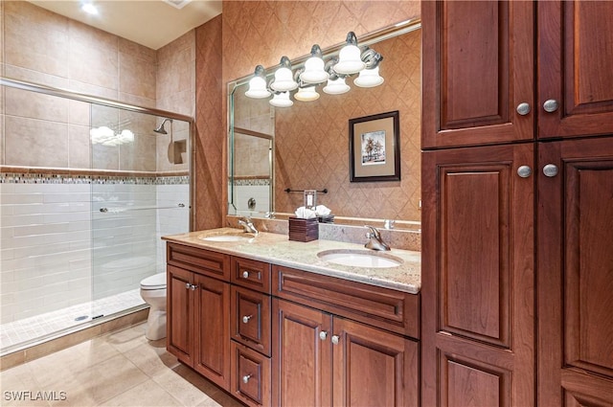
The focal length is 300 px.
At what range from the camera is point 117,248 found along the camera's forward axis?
110 inches

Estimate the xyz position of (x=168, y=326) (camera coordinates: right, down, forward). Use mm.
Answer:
(-918, 813, 2002)

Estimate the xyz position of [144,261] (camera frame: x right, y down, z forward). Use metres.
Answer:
(-1.60, 0.58, 2.97)

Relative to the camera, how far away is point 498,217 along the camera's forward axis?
2.92ft

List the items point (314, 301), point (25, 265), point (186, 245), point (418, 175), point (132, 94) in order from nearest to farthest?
point (314, 301) → point (418, 175) → point (186, 245) → point (25, 265) → point (132, 94)

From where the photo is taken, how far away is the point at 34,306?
2.53 meters

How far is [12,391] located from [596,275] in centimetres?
279

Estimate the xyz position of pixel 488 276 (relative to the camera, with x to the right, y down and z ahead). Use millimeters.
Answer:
(547, 218, 905)

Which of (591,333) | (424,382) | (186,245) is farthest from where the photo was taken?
(186,245)

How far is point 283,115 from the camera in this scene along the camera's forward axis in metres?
2.13

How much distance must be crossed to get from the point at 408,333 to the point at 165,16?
10.1 feet

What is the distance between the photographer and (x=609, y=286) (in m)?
0.76

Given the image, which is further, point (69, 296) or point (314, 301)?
point (69, 296)

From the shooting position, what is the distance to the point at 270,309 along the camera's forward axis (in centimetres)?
141

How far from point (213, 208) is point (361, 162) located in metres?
1.47

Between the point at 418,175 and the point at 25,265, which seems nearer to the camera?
the point at 418,175

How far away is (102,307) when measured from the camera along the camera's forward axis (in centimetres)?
260

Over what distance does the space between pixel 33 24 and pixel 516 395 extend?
151 inches

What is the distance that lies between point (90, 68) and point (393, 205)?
300 cm

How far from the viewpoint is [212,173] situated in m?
2.66

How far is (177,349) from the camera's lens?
1923 millimetres

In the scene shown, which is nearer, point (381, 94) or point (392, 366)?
point (392, 366)

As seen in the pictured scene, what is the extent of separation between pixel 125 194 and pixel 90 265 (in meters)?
0.75
